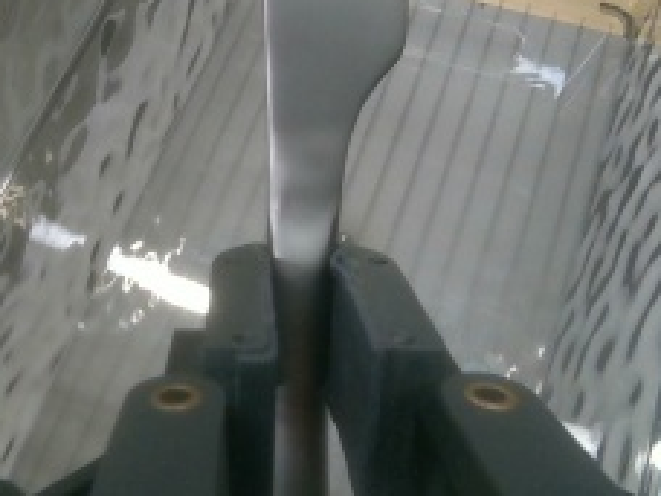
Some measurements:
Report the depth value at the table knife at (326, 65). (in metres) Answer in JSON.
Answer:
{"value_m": 0.082}
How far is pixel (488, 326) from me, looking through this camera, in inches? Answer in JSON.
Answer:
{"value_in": 8.4}
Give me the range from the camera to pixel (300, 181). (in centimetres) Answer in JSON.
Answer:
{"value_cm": 8.6}
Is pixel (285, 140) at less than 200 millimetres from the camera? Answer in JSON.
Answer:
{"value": true}
